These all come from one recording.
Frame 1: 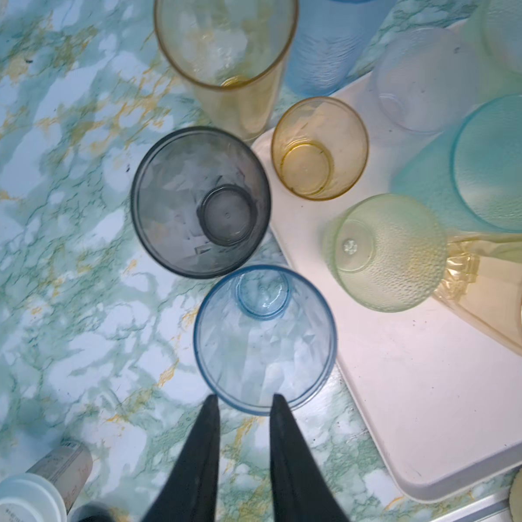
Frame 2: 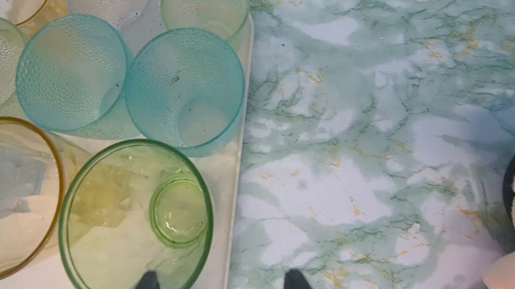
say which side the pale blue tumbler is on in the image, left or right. left
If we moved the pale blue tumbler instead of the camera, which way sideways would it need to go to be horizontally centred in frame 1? left
